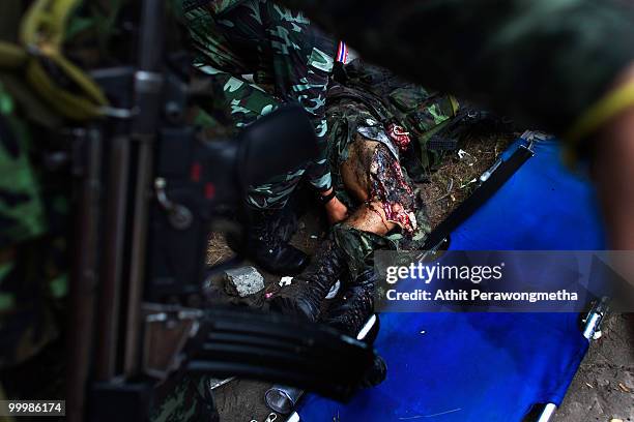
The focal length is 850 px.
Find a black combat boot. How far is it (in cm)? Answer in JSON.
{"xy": [357, 319], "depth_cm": 240.7}
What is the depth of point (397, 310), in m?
2.421
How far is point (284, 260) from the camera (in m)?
2.591
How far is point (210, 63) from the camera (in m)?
2.498
